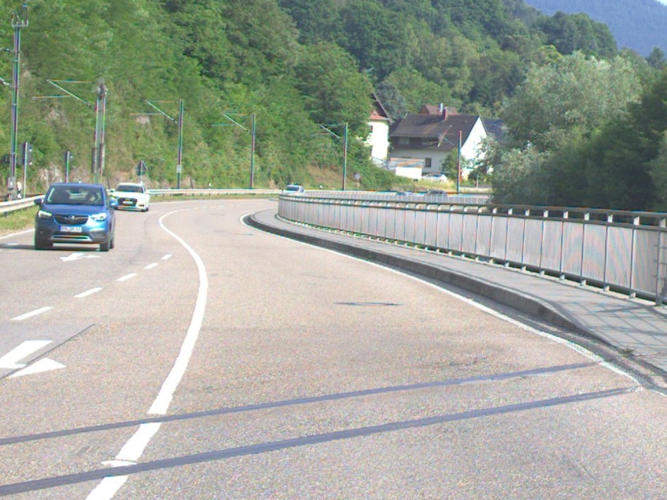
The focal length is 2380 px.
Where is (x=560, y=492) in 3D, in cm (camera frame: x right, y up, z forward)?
(119, -126, 1241)

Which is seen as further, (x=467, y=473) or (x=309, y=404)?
(x=309, y=404)

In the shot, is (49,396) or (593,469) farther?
(49,396)

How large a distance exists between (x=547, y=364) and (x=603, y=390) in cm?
228

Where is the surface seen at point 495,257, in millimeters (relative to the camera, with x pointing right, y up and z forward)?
(3017, -136, 44318)

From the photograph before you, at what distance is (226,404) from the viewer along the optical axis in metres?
17.0

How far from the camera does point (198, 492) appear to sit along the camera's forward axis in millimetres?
12397

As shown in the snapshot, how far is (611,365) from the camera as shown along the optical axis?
2110cm

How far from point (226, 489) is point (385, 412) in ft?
13.8

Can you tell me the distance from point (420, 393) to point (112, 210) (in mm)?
38919

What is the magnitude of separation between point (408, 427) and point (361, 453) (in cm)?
173

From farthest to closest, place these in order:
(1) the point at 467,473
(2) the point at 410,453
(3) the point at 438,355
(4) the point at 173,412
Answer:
(3) the point at 438,355, (4) the point at 173,412, (2) the point at 410,453, (1) the point at 467,473

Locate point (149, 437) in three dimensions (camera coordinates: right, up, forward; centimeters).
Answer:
(-113, -114, 1467)

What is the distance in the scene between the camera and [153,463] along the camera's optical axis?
44.4 ft

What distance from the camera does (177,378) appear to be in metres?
18.8

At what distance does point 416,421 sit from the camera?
1606 centimetres

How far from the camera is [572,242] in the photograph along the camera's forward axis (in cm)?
4027

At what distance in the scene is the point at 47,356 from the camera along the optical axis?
2102 cm

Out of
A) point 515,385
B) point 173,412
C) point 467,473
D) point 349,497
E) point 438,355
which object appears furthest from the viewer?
point 438,355

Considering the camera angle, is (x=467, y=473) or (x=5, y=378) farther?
(x=5, y=378)

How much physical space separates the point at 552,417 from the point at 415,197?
50094mm

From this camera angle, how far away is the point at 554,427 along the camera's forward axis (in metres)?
15.7

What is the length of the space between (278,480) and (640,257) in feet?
69.6
